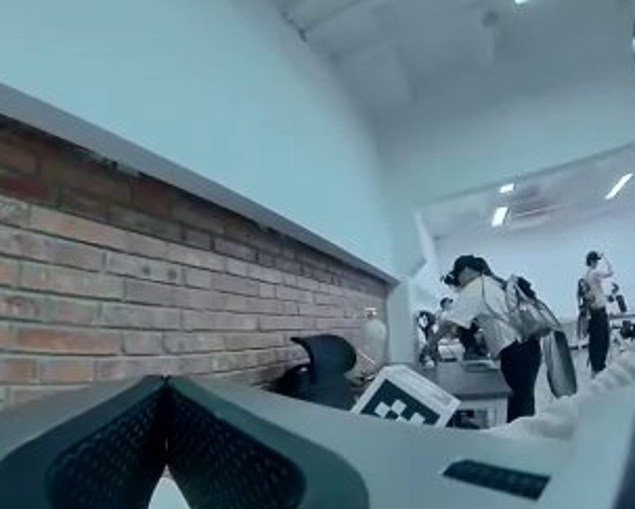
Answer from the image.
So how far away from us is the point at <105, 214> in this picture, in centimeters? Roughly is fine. Maybe 60 centimeters.
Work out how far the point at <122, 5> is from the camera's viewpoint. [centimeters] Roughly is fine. Somewhere near 56 centimeters.
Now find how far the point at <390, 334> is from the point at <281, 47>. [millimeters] They're about 2670 millimeters apart.
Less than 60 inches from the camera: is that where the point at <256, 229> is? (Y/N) Y.
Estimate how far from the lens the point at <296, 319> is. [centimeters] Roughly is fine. Depth: 144 centimeters.
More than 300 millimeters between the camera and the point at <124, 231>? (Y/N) Y.
